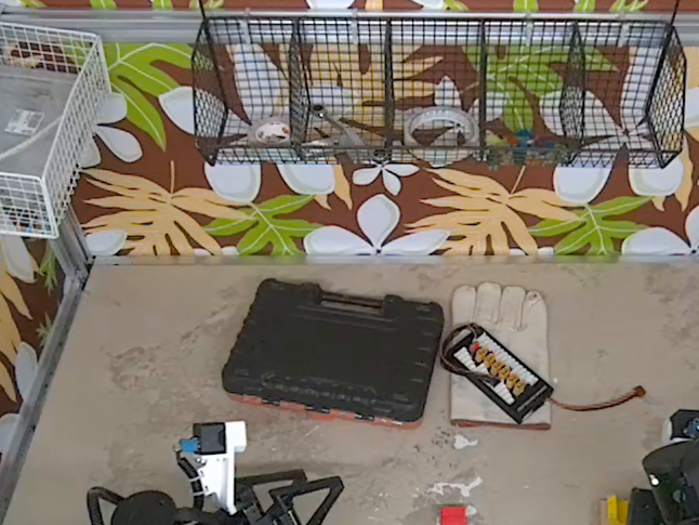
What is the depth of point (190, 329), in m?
1.146
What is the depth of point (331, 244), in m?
1.252
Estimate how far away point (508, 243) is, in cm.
125.6
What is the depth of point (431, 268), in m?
1.225
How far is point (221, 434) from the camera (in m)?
0.781
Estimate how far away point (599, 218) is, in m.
1.211
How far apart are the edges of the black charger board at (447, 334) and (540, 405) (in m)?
0.160
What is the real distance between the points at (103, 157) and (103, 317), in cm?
23.3
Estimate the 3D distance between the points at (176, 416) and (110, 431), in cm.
8.7
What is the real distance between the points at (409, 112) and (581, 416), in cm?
45.9
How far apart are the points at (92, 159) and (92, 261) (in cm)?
19.2
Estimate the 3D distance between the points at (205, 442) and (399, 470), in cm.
30.0
